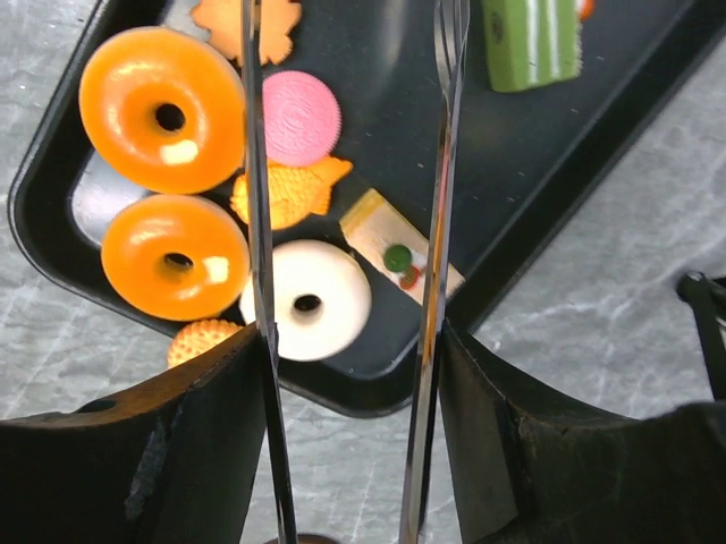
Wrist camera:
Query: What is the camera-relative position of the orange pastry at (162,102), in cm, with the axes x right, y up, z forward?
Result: (-8.9, 7.1, 18.8)
